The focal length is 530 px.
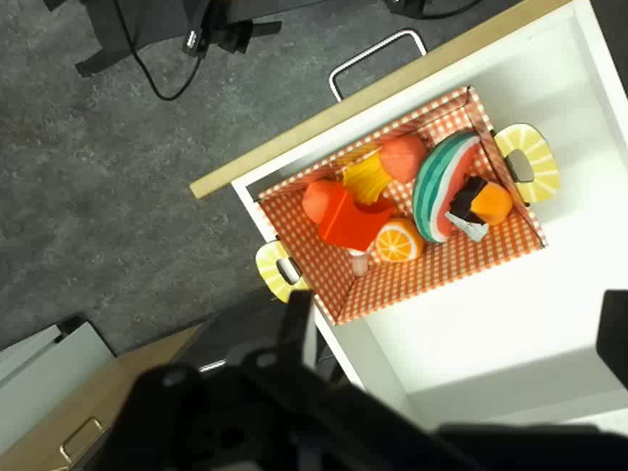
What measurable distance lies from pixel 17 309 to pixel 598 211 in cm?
209.0

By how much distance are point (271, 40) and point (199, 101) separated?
0.268m

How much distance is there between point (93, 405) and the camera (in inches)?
58.44

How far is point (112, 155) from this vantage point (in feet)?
5.379

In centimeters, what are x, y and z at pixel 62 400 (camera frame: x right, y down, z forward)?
(-79.4, 52.3, 173.0)

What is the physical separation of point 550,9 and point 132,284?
5.494 feet

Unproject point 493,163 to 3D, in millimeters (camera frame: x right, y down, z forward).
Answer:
(187, -75, 539)

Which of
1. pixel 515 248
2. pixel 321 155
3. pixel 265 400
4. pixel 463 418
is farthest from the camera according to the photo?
pixel 463 418

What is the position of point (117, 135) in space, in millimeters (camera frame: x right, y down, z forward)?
(-575, -294, 1599)

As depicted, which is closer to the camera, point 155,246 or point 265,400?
point 265,400

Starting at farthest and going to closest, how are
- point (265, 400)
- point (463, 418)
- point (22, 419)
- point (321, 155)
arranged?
point (22, 419), point (463, 418), point (321, 155), point (265, 400)

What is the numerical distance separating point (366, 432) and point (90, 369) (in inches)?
78.96

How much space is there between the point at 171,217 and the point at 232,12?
45.56 inches

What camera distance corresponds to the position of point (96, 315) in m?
1.960

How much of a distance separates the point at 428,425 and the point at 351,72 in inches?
34.79

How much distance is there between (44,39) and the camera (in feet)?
5.068

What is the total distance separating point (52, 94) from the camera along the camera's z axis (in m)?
1.614

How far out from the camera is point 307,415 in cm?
9.2

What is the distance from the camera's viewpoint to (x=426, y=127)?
1.919 ft

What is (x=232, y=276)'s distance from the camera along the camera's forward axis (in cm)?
167.6

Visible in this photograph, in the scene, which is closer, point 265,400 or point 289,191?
point 265,400

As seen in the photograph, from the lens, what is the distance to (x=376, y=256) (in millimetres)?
662

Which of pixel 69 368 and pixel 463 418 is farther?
pixel 69 368
